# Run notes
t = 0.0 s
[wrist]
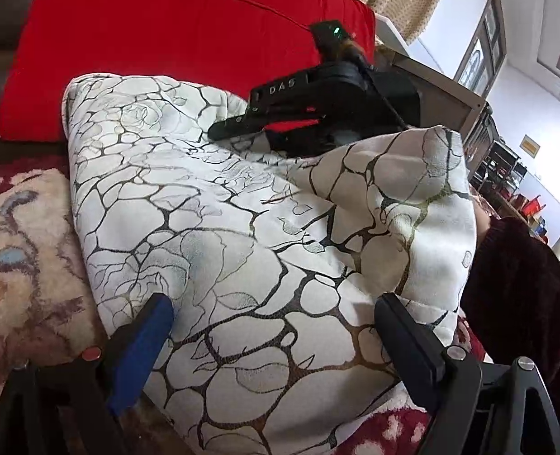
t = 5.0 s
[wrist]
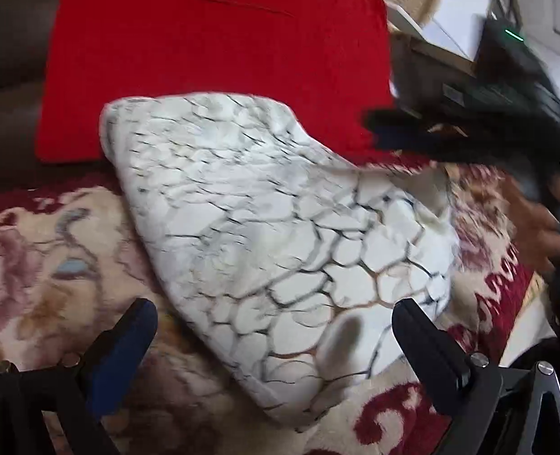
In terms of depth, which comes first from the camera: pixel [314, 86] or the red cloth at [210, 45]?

the red cloth at [210, 45]

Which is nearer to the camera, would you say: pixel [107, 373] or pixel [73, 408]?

pixel [73, 408]

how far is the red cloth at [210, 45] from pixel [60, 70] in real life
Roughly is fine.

around 30cm

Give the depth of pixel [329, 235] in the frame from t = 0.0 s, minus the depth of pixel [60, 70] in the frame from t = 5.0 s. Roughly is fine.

-16cm

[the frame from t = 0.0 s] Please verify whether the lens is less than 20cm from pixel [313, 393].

yep

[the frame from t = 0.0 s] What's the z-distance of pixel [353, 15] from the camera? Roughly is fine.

around 64cm

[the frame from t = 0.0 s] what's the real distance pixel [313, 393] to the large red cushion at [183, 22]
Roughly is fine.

around 57cm

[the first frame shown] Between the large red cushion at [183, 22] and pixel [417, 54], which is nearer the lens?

the large red cushion at [183, 22]

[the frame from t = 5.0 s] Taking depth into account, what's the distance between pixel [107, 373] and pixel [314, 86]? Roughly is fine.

around 65cm

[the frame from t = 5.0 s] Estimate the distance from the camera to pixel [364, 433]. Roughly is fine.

around 13cm

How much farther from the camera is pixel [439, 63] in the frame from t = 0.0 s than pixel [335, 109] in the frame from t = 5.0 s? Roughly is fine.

94cm

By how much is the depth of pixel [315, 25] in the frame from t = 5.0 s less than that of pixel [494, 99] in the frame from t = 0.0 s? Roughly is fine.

206cm

